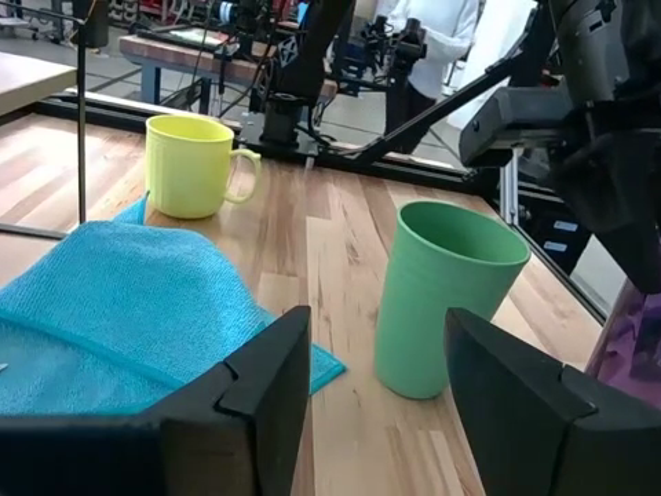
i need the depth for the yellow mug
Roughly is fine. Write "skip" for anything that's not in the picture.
44 centimeters
